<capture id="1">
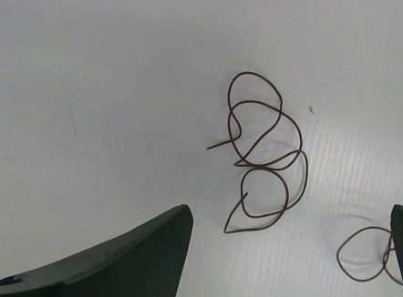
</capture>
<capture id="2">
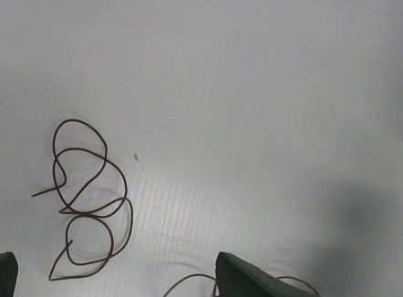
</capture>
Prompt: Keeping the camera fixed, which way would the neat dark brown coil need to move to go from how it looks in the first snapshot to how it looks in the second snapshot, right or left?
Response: left

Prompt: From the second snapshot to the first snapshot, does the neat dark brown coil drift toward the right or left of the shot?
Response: right

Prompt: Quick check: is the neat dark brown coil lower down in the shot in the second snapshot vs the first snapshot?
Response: yes

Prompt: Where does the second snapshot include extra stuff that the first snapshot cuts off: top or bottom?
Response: top

